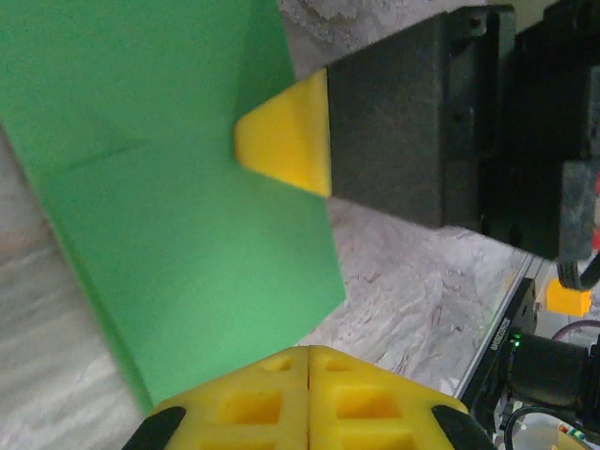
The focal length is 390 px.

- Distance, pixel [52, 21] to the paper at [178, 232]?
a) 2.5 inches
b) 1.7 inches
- a
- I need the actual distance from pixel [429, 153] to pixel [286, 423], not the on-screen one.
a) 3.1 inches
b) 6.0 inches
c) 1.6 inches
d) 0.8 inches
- a
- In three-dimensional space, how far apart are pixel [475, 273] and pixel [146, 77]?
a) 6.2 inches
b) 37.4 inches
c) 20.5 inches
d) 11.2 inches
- d
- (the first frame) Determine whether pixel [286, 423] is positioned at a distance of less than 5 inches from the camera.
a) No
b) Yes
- b
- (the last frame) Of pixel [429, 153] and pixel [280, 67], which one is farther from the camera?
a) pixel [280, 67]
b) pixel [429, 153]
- a
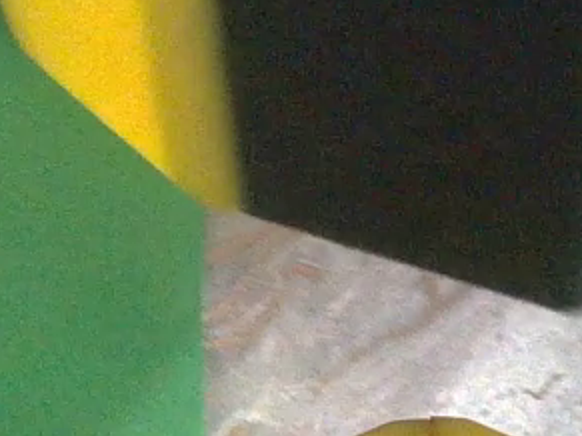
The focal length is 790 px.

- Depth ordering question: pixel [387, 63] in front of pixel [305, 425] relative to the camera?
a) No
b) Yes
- b
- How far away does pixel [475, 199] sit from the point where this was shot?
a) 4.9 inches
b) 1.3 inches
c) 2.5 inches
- c
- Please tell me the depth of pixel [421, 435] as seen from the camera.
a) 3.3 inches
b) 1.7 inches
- a
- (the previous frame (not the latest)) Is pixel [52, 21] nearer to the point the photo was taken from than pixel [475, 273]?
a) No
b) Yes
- b
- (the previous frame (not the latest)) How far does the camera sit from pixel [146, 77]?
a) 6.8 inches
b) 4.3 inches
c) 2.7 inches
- b
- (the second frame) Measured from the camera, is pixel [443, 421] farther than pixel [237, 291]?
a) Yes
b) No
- b
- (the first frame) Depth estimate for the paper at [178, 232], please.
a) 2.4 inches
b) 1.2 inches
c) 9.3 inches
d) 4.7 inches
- d
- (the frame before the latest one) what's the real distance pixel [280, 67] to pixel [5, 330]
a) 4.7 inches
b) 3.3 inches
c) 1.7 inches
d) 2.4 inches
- a
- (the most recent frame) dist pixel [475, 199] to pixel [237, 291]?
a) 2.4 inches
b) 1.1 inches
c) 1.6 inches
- a
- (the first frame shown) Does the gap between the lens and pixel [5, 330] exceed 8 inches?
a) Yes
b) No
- b
